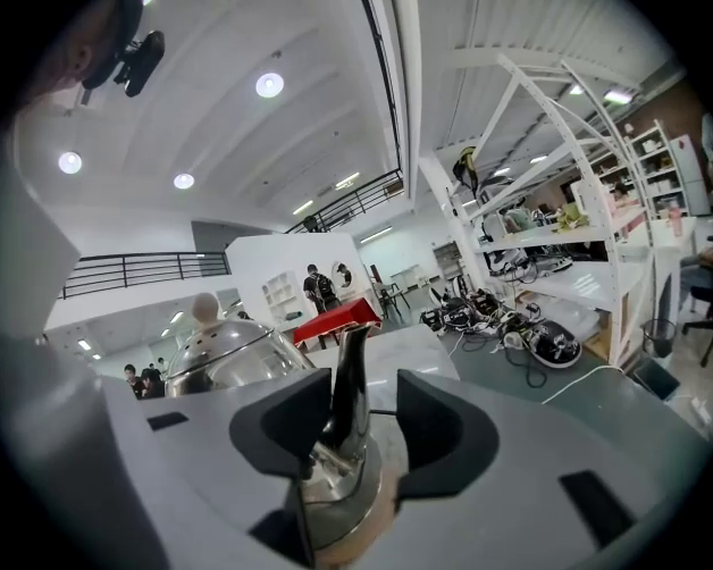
From the lens, point (477, 260) is about 2.18 meters away.
The range offset of point (365, 141) beyond point (509, 343) is 4.48 meters.
Relative to the camera, point (282, 201) sits at a depth of 7.24 meters.
Between point (250, 145) and point (474, 355), the greater distance from the camera belongs to point (250, 145).
The distance between the lens and point (257, 209) is 6.77 meters.
